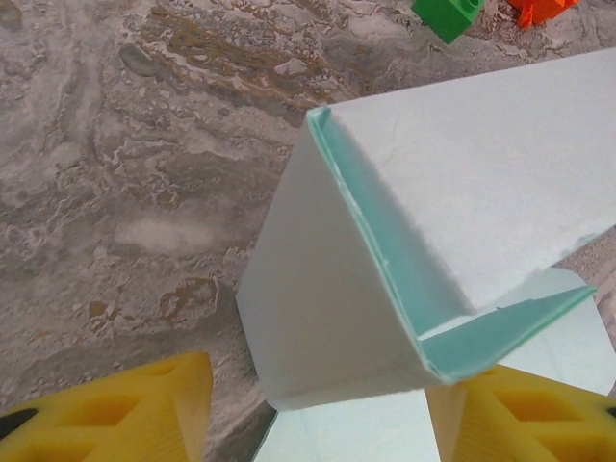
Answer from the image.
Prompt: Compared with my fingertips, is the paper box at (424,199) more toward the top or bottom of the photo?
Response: top

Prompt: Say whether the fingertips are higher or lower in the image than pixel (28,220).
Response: lower

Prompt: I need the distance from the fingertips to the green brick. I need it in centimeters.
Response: 21.0cm

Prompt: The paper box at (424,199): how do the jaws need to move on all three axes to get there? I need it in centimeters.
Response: right 1.6cm; up 5.2cm; back 1.6cm

